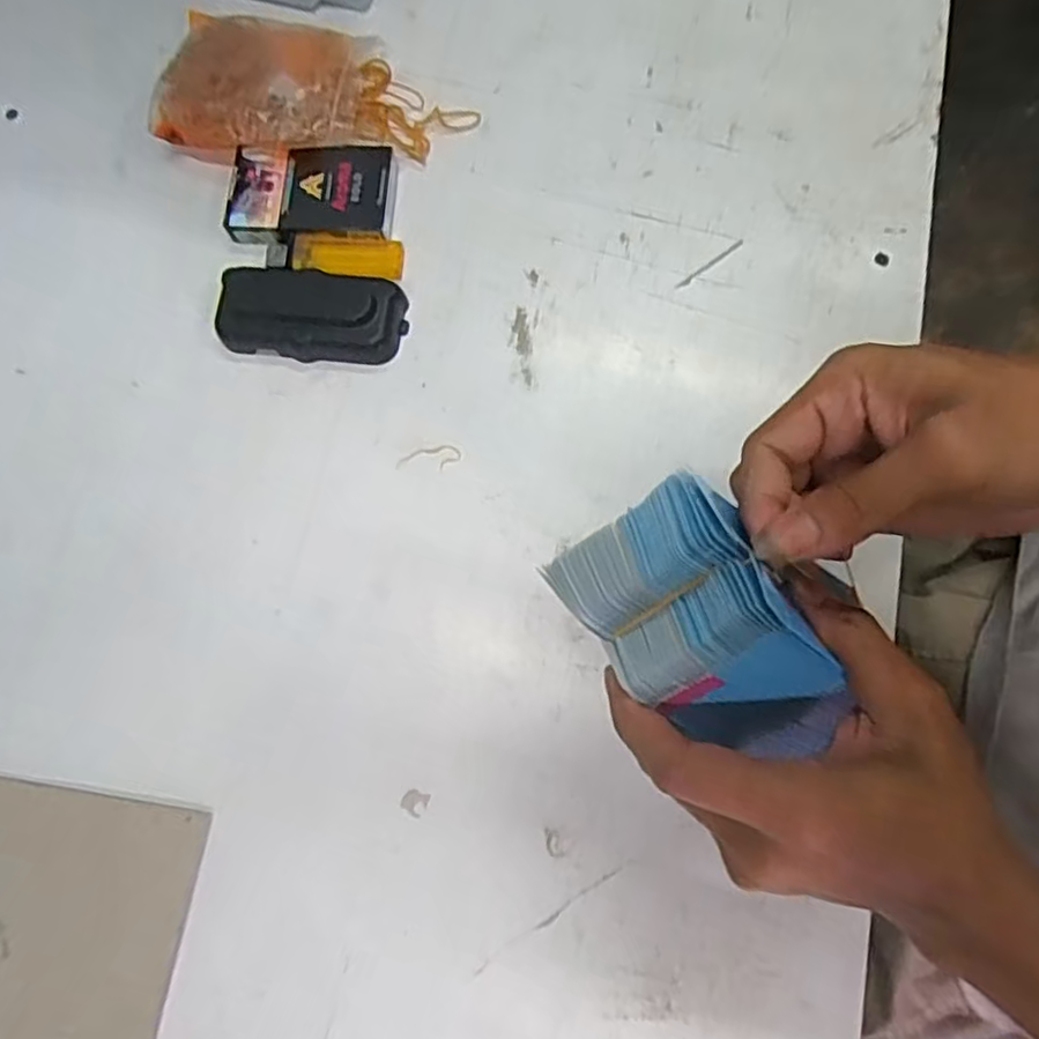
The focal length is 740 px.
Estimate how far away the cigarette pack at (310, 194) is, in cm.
46.0
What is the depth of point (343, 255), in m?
0.453
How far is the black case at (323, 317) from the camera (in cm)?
44.3
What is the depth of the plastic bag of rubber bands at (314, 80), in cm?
47.7
